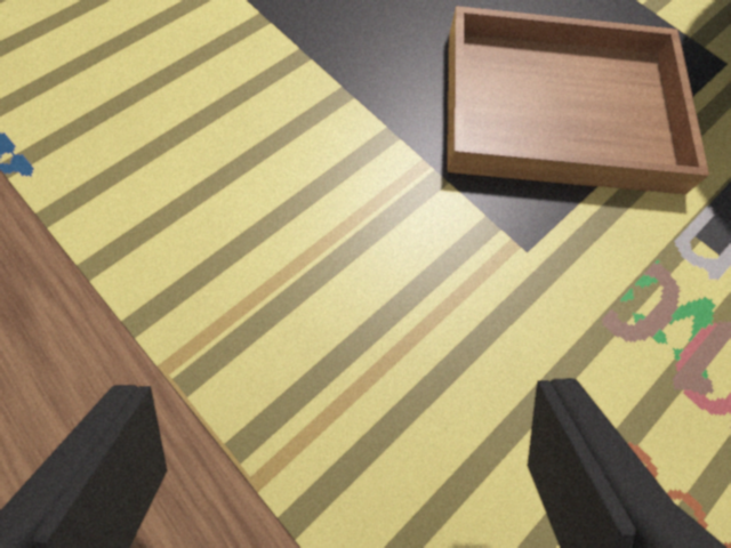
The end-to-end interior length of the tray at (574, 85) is 6.7 cm.
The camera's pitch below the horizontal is 67°.
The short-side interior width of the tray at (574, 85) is 5.1 cm.
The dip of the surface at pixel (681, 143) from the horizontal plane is 89°.
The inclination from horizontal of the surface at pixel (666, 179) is 90°.
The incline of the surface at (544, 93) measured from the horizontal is 0°.
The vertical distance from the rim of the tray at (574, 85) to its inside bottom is 0.8 cm.
